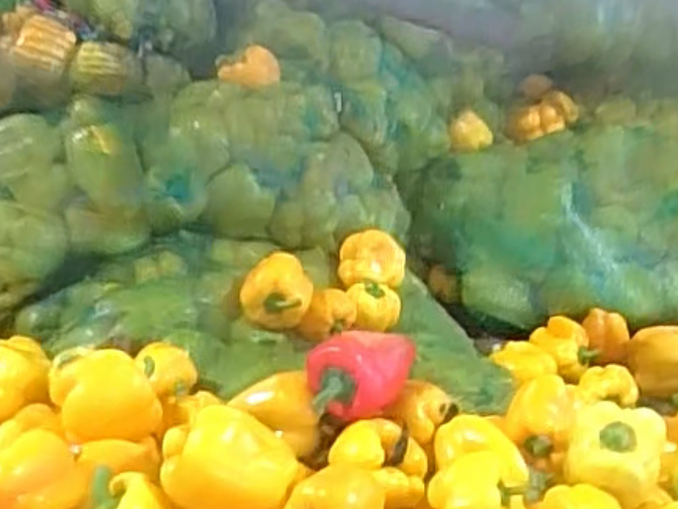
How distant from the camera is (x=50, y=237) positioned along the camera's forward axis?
1.11 meters

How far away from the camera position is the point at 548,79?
1701 millimetres

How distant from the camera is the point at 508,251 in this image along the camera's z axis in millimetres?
1300

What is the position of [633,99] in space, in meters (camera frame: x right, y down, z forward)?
(0.608, -0.321, 1.772)

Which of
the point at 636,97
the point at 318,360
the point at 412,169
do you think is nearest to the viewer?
the point at 318,360

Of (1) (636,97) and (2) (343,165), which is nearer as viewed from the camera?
(2) (343,165)

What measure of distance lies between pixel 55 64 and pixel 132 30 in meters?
0.13

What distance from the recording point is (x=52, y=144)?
114.2 centimetres

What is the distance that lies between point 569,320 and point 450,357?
28.5 cm

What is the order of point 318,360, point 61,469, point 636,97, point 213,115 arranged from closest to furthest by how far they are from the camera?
point 61,469 → point 318,360 → point 213,115 → point 636,97

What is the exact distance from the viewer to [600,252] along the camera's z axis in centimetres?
130.0

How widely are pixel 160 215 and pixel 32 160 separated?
0.17 meters

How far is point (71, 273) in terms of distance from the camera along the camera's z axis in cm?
111.3

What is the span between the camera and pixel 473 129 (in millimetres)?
1556

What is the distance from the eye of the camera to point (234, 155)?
116.2 cm

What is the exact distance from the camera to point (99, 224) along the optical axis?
1.13 m

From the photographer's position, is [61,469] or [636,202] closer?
[61,469]

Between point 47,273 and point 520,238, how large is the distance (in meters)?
0.67

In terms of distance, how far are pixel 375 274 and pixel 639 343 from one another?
40.2 cm

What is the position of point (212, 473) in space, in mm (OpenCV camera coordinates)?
(-101, 175, 698)

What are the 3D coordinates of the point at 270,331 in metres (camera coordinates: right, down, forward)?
(-0.082, 0.092, 1.054)

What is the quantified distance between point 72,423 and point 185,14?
824 millimetres

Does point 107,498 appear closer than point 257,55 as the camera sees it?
Yes
